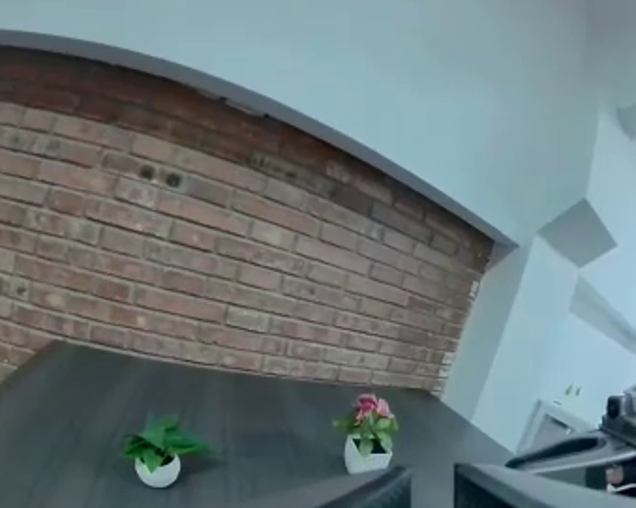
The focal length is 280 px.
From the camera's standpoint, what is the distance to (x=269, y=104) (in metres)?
0.686

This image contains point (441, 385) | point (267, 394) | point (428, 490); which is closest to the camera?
point (428, 490)

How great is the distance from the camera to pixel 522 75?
83.3cm

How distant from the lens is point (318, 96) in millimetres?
682

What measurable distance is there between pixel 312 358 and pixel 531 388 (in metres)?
0.930

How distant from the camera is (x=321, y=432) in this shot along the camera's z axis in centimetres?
54.7

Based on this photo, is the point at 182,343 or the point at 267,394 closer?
the point at 267,394

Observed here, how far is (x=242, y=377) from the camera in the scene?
742mm

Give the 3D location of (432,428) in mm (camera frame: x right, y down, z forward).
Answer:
(294, 486, 643)

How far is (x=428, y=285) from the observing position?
932 mm

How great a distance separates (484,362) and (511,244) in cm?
46.4

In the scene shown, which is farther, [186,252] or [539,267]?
[539,267]

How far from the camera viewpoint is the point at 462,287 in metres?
0.974

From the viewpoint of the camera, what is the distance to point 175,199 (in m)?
0.746

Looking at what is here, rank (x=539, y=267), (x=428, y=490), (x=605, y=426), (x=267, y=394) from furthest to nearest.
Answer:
1. (x=539, y=267)
2. (x=267, y=394)
3. (x=428, y=490)
4. (x=605, y=426)

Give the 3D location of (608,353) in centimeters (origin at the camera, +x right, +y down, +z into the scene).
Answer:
(234.1, 71.8, 139.5)

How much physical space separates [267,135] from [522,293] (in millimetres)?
945

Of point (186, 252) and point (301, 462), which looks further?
point (186, 252)

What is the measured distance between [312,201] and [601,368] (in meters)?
2.515

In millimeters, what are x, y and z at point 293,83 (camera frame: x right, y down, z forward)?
(-75, -393, 666)

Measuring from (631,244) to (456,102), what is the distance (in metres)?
1.576

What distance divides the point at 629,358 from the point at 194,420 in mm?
3572

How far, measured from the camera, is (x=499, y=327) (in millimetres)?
822
